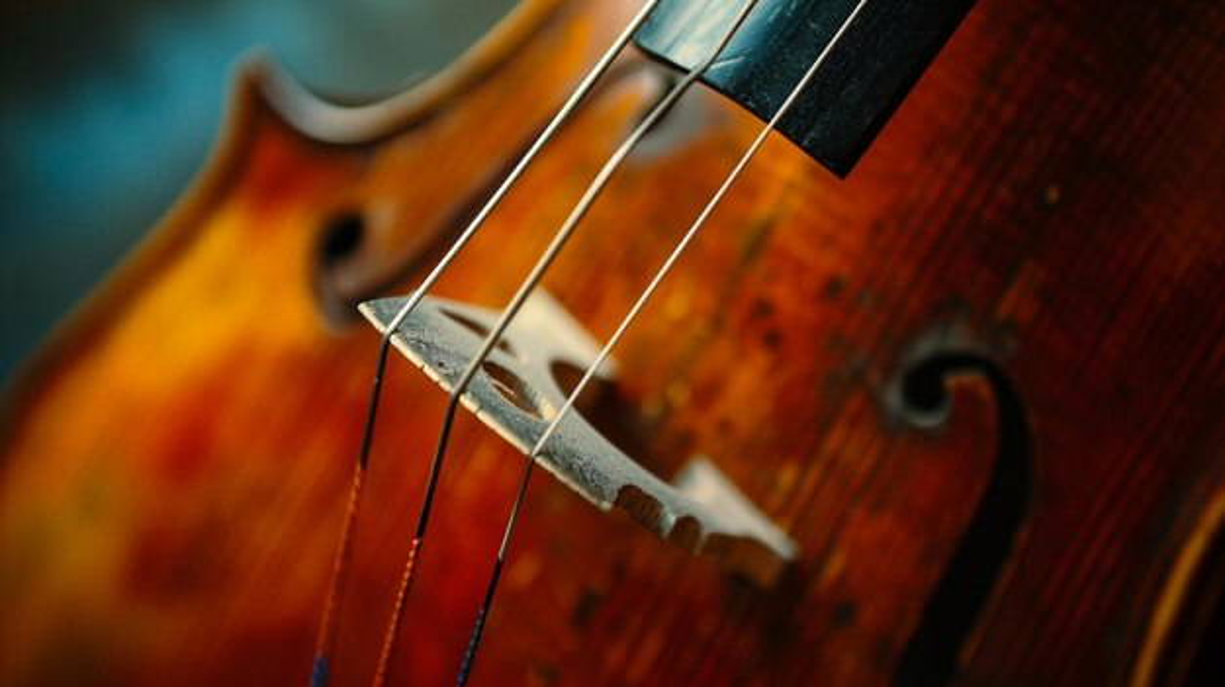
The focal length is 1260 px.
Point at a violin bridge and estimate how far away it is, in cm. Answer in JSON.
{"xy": [576, 441], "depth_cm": 10.1}
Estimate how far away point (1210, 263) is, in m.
0.138
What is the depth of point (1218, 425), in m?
0.139
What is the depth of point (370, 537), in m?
0.141
